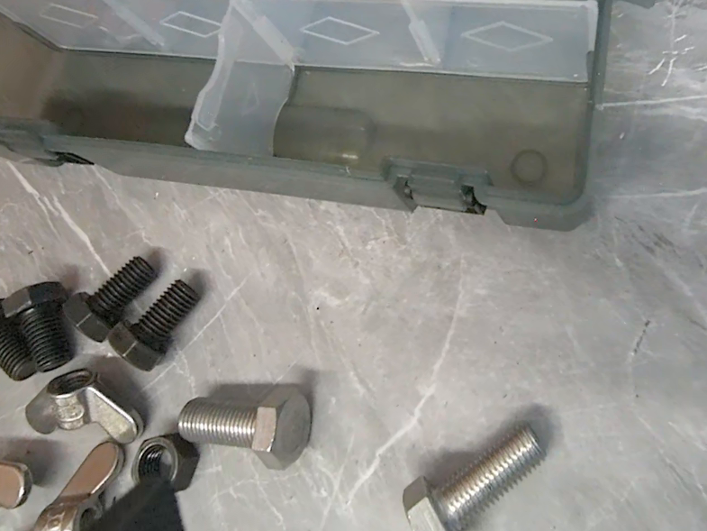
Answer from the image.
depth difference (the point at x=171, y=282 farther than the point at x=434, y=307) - 38mm
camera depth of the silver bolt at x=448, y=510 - 218mm
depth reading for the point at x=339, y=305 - 267mm
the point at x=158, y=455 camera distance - 281mm
